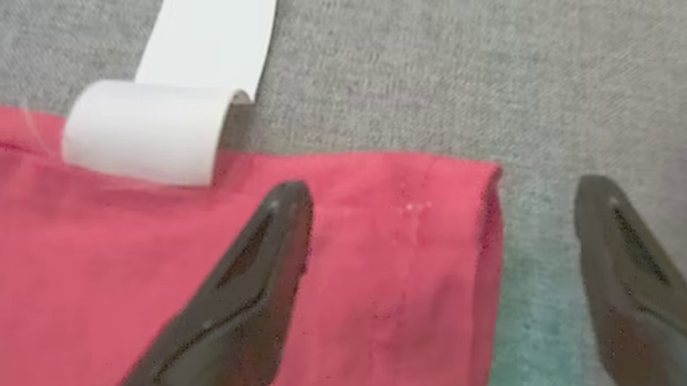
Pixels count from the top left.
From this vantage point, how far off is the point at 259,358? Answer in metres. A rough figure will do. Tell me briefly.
Maybe 0.09 m.
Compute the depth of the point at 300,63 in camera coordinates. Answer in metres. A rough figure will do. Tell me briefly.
Looks like 0.14 m.
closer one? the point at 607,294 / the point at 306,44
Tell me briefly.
The point at 607,294 is closer to the camera.
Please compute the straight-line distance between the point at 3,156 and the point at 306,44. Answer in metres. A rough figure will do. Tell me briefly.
I'd say 0.06 m.
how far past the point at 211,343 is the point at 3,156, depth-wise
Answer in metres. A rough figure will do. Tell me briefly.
Around 0.04 m deeper.
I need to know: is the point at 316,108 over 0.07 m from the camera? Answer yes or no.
yes
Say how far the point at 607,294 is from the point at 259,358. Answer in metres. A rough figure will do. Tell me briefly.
About 0.05 m.
